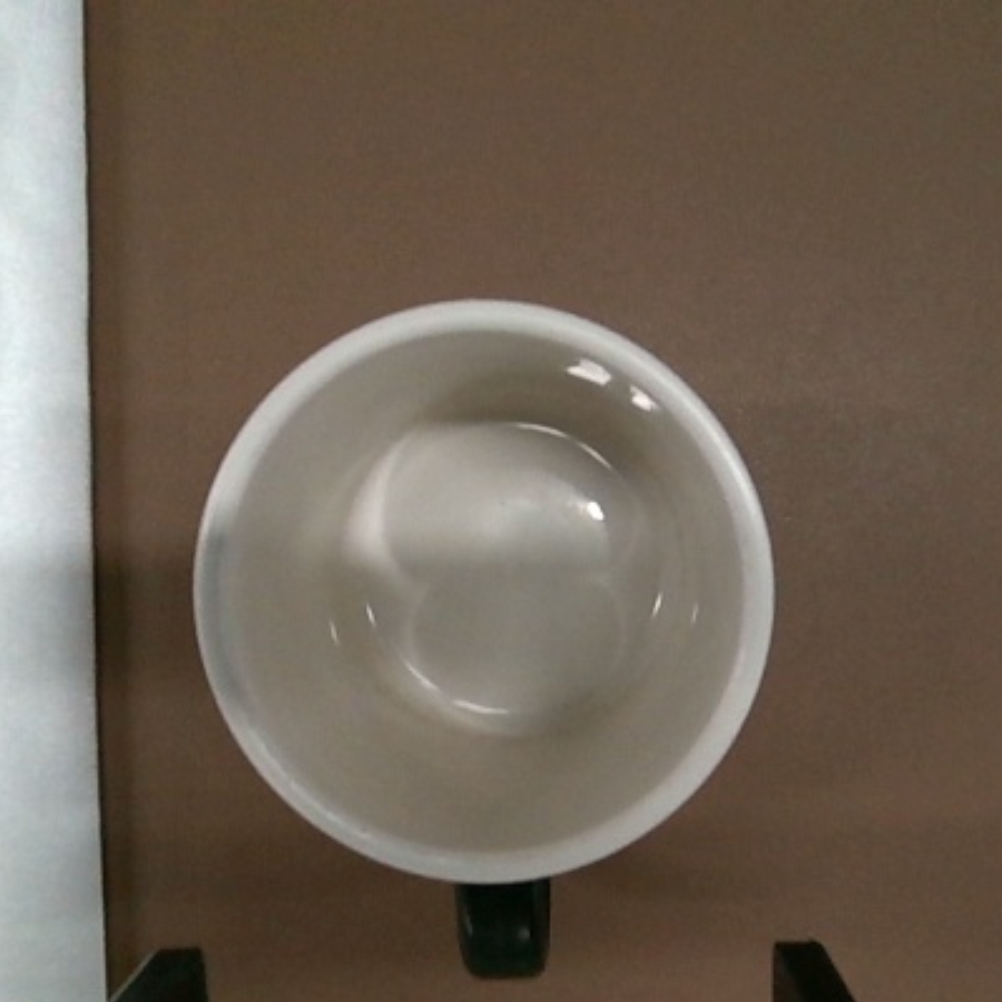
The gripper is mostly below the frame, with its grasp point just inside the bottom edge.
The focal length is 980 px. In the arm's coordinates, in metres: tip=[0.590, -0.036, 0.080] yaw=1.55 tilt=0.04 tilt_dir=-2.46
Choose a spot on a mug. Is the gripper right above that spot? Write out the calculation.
Mug: pixel (485, 563)
Going straight down, the gripper lands at: (505, 888)
Gap right in the picture ≈ -0.007 m
Gap up in the picture ≈ 0.065 m
Picture right, in the arm's axes = (cos(yaw), sin(yaw)) = (cos(1.55), sin(1.55)) = (0.021, 1.000)
Picture up, in the arm's axes = (-sin(yaw), cos(yaw)) = (-1.000, 0.021)
Move = gap right * picture right + gap up * picture up = -0.007 * (0.021, 1.000) + 0.065 * (-1.000, 0.021) = (-0.065, -0.006) m
Target = tip + move = (0.590, -0.036) + (-0.065, -0.006) = (0.525, -0.042) m
Length of the move = sqrt((-0.065)^2 + (-0.006)^2) = 0.065 m
Lined up (within 0.02 m)? 0.065 >= 0.02, so no
